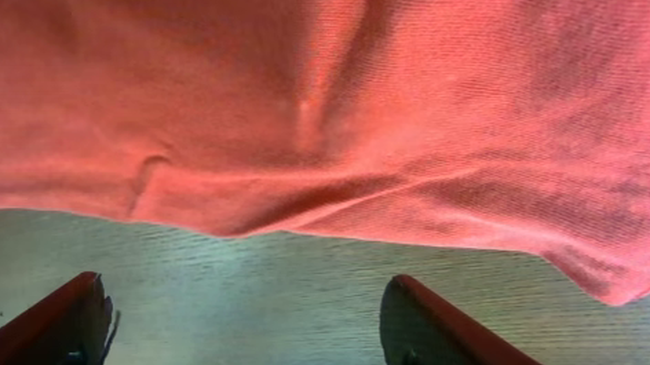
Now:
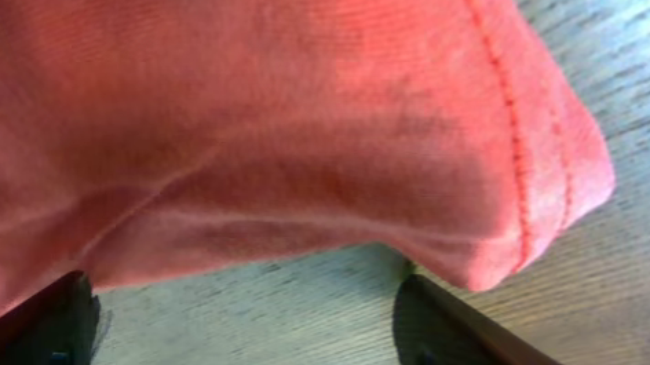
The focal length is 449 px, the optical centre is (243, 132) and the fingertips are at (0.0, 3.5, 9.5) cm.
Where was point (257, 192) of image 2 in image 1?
[492, 202]
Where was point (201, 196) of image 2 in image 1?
[445, 195]
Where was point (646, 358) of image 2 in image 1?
out of view
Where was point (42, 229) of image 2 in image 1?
[314, 185]
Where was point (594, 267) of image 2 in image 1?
out of view
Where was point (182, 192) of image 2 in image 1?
[432, 189]
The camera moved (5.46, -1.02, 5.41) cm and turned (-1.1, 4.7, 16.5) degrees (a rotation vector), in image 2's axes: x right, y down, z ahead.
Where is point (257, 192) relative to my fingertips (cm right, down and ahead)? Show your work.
Same point in image 1: (492, 202)
Lens distortion: small
Without the rotation = (492, 202) rotated by (1.1, -4.7, -16.5) degrees = (454, 125)
Parallax in x = 454 − 257 = 197 px
Pixels from centre = 454 − 243 = 211 px
Depth = (focal length × move right − pixels from centre × move ahead) / parallax = (449 × 5.46 − 211 × 5.41) / 197 = (2451.54 − 1141.51) / 197 = 1310.03 / 197 = 6.6 cm
Right of the camera = (x − centre x) × depth / focal length = (257 − 243) × 6.6 / 449 = 0.2 cm
Down from the camera = (y − centre y) × depth / focal length = (192 − 132) × 6.6 / 449 = 0.9 cm
Offset = (right, down, depth) − fingertips = (0.2, 0.9, 6.6) − (0.0, 3.5, 9.5) = (0.2, -2.6, -2.9) cm
Is that point where the fingertips would close? no
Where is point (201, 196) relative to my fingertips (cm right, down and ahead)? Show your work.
Same point in image 1: (445, 195)
Lens distortion: small
Without the rotation = (445, 195) rotated by (1.1, -4.7, -16.5) degrees = (410, 132)
Parallax in x = 410 − 201 = 209 px
Pixels from centre = 410 − 243 = 167 px
Depth = (focal length × move right − pixels from centre × move ahead) / parallax = (449 × 5.46 − 167 × 5.41) / 209 = (2451.54 − 903.47) / 209 = 1548.07 / 209 = 7.4 cm
Right of the camera = (x − centre x) × depth / focal length = (201 − 243) × 7.4 / 449 = -0.7 cm
Down from the camera = (y − centre y) × depth / focal length = (196 − 132) × 7.4 / 449 = 1.1 cm
Offset = (right, down, depth) − fingertips = (-0.7, 1.1, 7.4) − (0.0, 3.5, 9.5) = (-0.7, -2.4, -2.1) cm
Is that point where the fingertips would close? no
